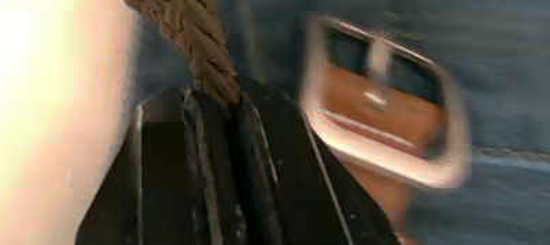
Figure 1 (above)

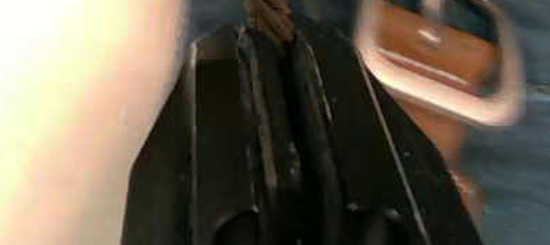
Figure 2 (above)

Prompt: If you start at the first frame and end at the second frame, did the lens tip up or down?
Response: Down.

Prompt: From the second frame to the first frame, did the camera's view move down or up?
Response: Up.

